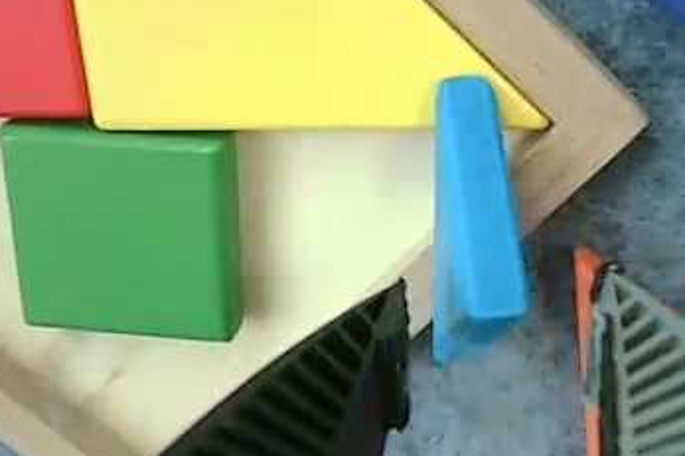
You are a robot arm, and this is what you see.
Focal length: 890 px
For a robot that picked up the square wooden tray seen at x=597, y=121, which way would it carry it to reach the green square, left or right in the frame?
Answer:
Left.
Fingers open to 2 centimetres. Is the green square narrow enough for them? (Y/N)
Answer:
N.
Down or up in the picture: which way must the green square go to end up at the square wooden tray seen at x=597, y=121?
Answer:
Up.
